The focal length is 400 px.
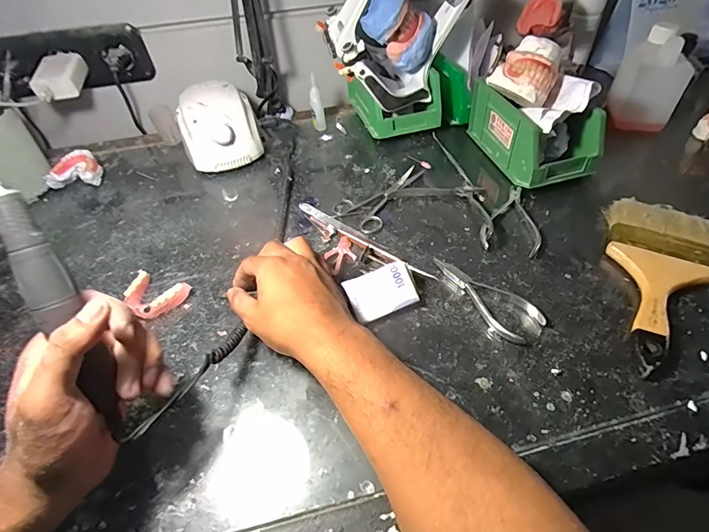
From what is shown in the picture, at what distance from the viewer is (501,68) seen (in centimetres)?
49.7

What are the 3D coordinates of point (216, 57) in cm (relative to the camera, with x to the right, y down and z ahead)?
(-23.3, -35.3, 68.0)

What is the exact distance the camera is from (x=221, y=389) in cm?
36.2

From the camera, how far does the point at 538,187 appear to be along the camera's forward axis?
512 mm

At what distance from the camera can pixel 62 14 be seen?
2.003 ft

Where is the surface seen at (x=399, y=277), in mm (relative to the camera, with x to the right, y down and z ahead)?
(45, 11, 398)

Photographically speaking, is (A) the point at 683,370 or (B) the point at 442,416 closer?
(B) the point at 442,416

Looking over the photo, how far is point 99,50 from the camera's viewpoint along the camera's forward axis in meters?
0.57

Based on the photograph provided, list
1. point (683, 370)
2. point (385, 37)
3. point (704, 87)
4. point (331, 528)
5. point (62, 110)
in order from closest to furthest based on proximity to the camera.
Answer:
point (331, 528)
point (683, 370)
point (385, 37)
point (62, 110)
point (704, 87)

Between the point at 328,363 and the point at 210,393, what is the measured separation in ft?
0.42

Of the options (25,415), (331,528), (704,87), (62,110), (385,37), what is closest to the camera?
(25,415)

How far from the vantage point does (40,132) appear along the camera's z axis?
0.62 meters

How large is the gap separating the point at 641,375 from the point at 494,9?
23.37 inches

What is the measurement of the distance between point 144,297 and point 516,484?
385 mm

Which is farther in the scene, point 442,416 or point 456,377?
point 456,377

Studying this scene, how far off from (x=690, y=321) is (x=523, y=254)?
16.2 cm

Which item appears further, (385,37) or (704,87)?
(704,87)

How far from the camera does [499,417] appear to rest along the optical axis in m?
0.33

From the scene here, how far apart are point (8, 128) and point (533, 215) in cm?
65.1

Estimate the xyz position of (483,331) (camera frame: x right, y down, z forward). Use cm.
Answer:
(12.3, 6.2, 38.0)

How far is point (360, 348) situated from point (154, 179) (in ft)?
1.49

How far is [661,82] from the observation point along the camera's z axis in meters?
0.53

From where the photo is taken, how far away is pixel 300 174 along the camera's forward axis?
1.855ft
